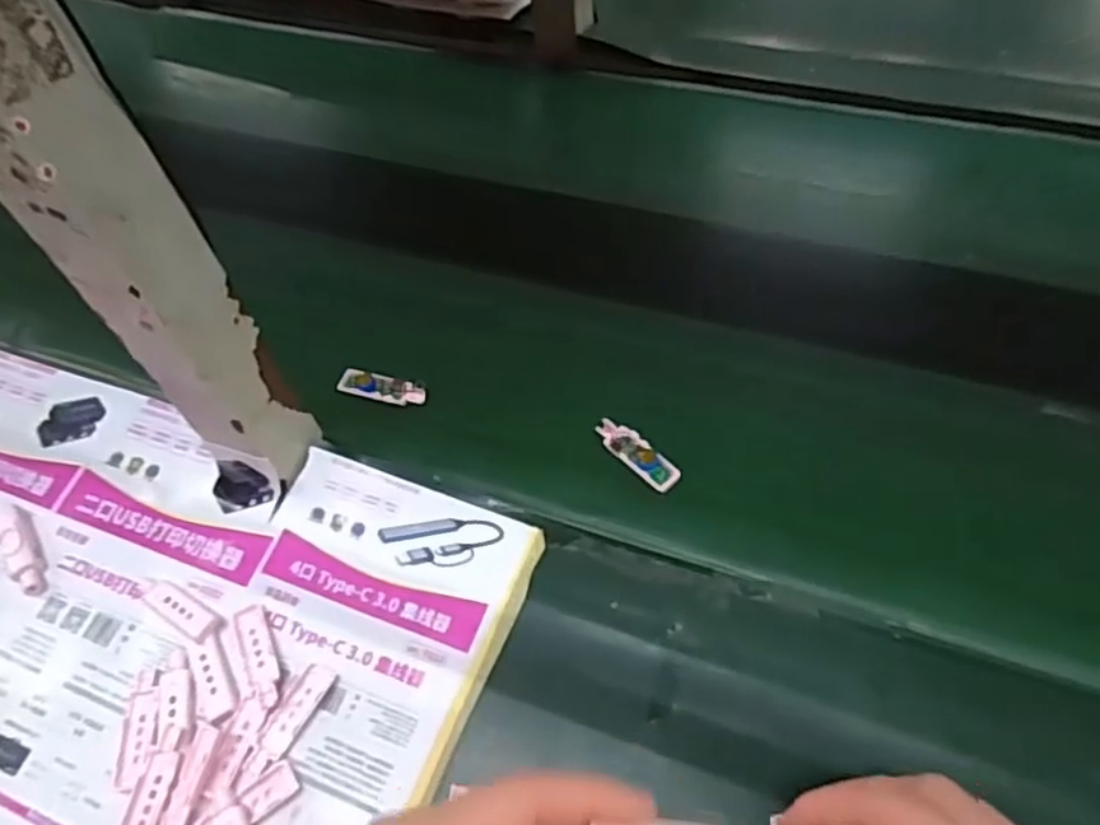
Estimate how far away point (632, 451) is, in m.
0.428
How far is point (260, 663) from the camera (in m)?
0.374
